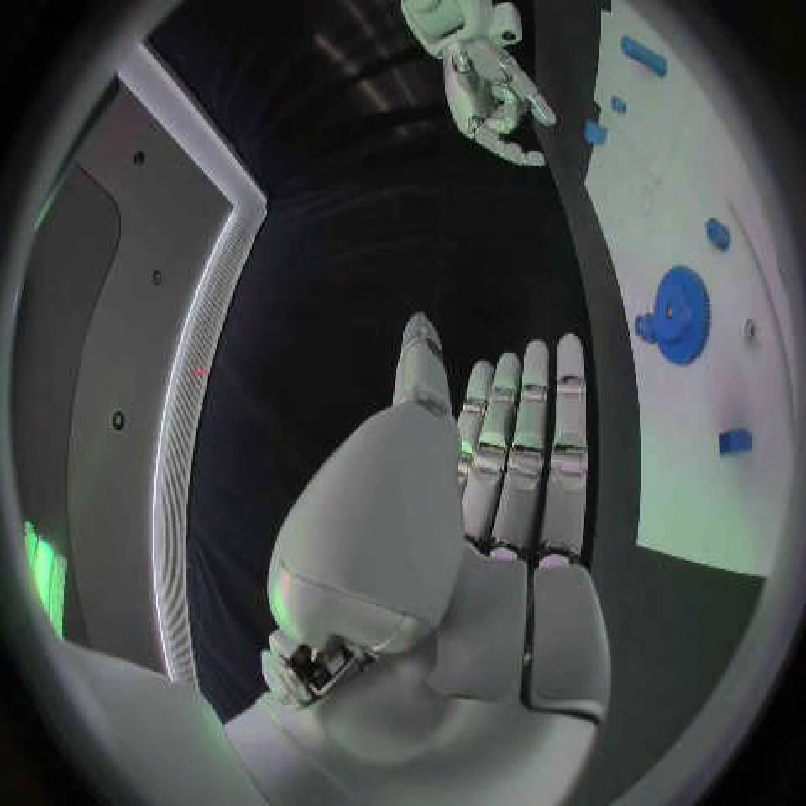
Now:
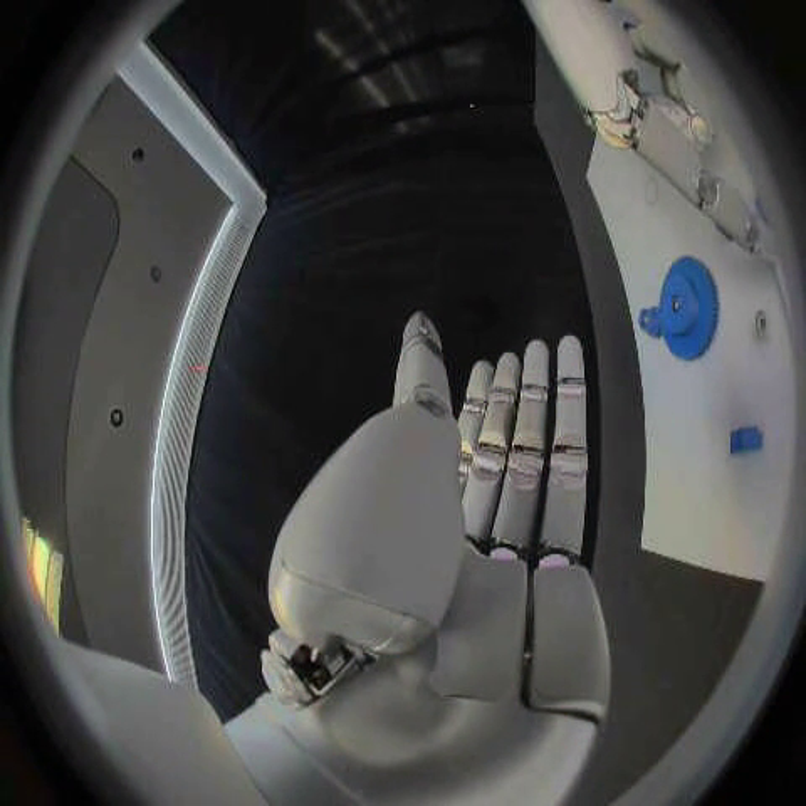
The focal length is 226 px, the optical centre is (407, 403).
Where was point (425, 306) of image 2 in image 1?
[425, 307]
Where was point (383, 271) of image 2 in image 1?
[383, 274]
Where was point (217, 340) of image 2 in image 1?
[218, 343]
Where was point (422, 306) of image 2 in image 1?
[422, 307]
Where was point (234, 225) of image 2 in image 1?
[234, 230]
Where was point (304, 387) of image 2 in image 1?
[305, 389]
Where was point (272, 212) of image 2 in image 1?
[273, 216]
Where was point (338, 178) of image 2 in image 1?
[338, 183]
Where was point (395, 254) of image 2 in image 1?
[395, 257]
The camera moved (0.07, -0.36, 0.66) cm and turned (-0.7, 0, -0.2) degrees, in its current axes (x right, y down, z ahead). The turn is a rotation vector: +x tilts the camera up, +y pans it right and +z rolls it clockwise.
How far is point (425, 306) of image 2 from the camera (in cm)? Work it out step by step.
Same point in image 1: (425, 307)
Lens distortion: too large to triangulate
Depth ≈ 63.9 cm
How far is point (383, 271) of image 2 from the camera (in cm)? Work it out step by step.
Same point in image 1: (383, 274)
Lens distortion: too large to triangulate
Depth ≈ 72.3 cm
